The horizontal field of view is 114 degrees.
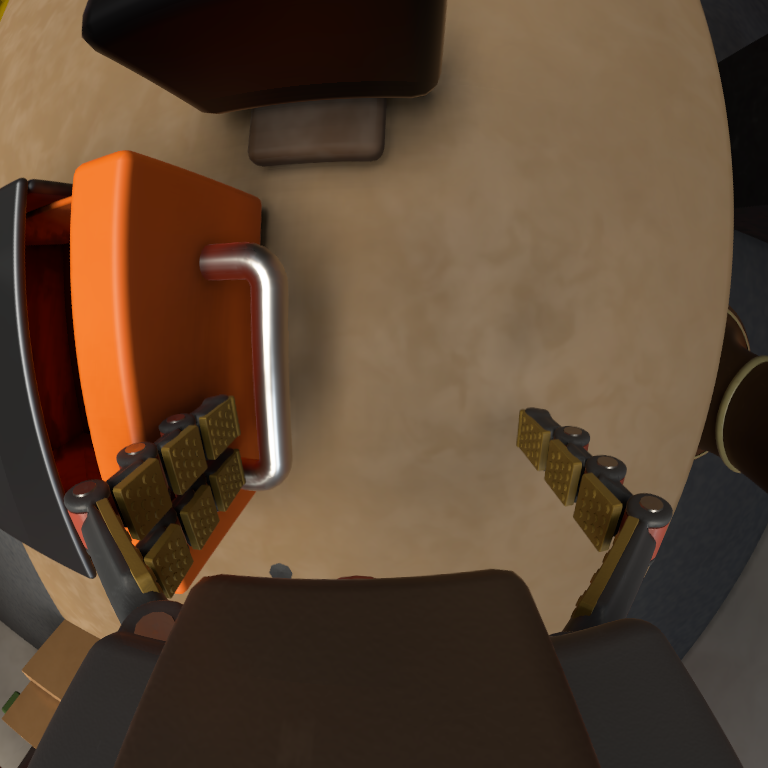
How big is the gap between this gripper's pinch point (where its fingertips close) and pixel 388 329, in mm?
81

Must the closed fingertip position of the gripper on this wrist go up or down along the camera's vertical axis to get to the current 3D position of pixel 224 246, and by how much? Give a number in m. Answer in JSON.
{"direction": "up", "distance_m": 0.080}

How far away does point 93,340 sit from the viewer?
0.10 m

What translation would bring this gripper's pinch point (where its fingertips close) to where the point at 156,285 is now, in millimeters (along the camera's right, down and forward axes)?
(-77, -58, -49)

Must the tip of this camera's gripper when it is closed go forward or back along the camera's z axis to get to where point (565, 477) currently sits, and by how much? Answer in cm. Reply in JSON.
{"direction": "back", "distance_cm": 4.6}

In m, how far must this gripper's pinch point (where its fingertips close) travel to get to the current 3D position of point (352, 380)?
0.08

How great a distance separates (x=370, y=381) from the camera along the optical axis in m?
0.24

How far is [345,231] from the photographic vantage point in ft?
0.69

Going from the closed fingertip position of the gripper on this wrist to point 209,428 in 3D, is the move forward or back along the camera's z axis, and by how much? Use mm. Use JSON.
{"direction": "back", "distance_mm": 31}

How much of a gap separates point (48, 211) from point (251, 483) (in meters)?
0.16

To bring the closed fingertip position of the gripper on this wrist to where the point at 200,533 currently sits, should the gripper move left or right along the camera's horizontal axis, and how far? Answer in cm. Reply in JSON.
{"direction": "left", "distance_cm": 6.3}

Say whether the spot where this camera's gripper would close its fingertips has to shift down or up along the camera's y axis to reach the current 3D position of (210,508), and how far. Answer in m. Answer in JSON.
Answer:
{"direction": "down", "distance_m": 0.026}

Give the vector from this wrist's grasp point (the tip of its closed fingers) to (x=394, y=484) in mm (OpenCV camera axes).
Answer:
(11, 45, 88)

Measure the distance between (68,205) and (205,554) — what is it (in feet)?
0.55

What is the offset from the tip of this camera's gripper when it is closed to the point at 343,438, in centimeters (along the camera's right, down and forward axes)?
(-2.2, 1.3, 8.2)

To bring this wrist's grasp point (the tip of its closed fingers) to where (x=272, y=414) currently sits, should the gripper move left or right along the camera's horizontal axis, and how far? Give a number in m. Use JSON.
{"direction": "left", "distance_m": 0.044}

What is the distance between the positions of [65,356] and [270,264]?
223 millimetres

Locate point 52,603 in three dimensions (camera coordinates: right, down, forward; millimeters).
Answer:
(-2482, 1643, 1783)

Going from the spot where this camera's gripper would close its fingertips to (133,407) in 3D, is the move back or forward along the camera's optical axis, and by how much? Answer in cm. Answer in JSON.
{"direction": "back", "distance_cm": 5.5}

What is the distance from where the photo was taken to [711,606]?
122.3 cm
